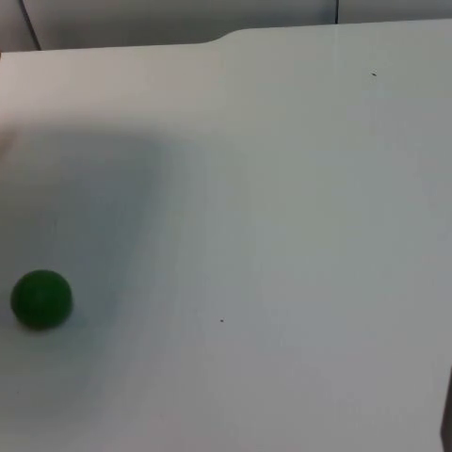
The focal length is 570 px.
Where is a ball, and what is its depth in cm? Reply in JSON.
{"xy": [41, 298], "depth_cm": 43.9}
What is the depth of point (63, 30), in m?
0.766
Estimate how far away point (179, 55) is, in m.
0.707
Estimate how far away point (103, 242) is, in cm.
51.6
